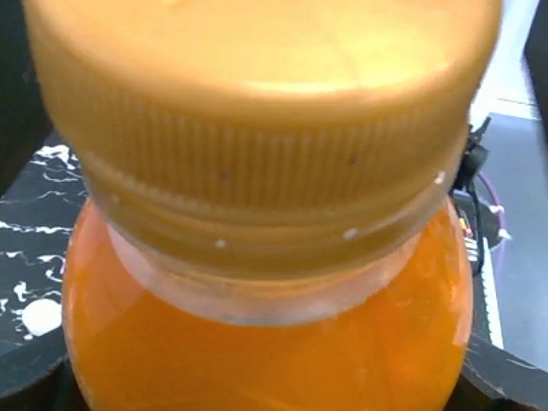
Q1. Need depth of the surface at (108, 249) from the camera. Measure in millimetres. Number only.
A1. 70

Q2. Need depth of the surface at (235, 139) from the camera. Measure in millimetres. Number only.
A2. 42

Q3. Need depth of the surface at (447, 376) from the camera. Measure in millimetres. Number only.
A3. 79

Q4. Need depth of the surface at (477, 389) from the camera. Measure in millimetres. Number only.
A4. 80

